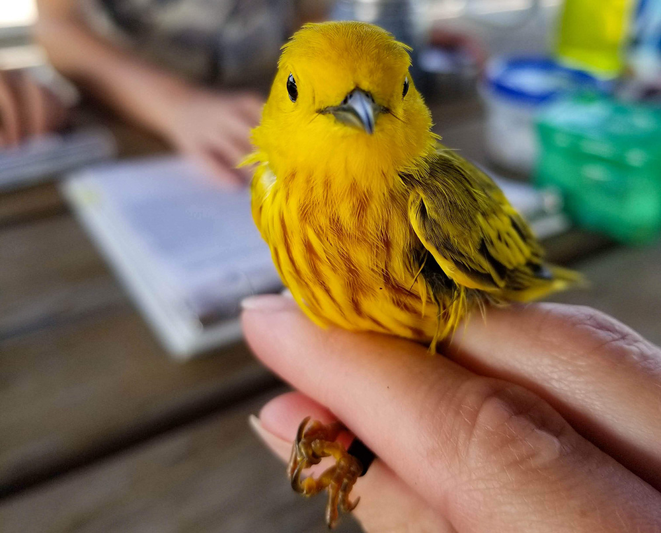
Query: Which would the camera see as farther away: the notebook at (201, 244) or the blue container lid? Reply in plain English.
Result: Farther: the blue container lid
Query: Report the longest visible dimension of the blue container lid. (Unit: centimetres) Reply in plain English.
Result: I'd put the blue container lid at 11.9 centimetres.
